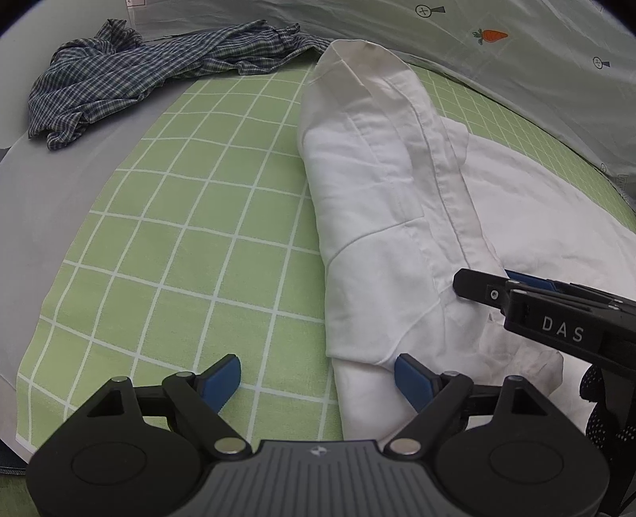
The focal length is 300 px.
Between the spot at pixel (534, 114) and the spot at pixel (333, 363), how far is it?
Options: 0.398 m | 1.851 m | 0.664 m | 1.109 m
0.664 m
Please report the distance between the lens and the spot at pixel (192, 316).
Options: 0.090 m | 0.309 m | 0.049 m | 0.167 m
0.167 m
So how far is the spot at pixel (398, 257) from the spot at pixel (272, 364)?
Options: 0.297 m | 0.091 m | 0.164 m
0.091 m
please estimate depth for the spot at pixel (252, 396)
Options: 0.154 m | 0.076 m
0.154 m
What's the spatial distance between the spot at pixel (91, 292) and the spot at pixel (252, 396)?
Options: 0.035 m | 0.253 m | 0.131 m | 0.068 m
0.131 m
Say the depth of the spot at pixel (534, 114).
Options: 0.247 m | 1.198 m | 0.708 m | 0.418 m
0.418 m
